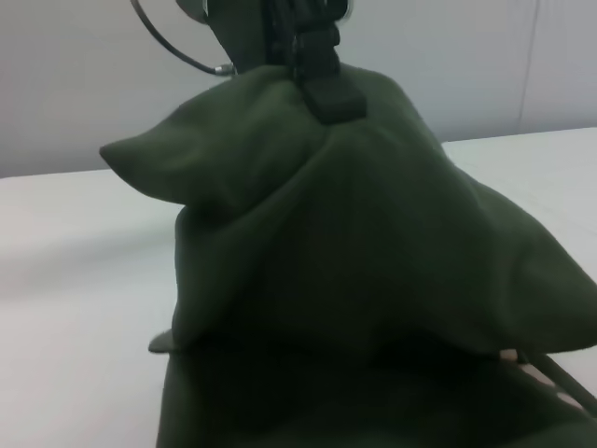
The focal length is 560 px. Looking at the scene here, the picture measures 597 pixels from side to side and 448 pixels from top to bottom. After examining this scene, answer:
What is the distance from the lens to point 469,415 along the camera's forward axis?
316 mm

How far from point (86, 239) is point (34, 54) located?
0.30 m

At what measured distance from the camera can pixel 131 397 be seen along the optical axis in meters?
0.33

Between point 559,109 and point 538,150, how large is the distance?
156 mm

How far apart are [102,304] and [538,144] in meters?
0.69

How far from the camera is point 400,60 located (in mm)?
829

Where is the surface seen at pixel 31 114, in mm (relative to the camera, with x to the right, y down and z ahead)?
(-343, -140, 719)

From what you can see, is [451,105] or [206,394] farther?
[451,105]

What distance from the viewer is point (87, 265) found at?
486 mm

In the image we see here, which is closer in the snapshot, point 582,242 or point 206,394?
point 206,394

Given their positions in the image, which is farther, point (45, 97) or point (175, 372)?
point (45, 97)

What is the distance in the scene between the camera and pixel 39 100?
71.5 centimetres

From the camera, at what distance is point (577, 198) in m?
0.65

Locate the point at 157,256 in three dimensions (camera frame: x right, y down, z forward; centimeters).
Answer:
(-13.0, 2.7, 50.3)

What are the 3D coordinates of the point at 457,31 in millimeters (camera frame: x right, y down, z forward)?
(224, -284, 834)

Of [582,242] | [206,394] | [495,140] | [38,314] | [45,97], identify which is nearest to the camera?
[206,394]

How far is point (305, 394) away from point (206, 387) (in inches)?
2.28

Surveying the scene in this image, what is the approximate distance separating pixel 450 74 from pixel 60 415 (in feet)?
2.39

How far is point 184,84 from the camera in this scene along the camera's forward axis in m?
0.76

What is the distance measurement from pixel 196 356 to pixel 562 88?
79.9cm

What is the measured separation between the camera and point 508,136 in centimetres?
89.9

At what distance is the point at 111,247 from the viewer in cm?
51.8

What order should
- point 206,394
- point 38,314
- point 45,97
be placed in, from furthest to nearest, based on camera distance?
point 45,97, point 38,314, point 206,394
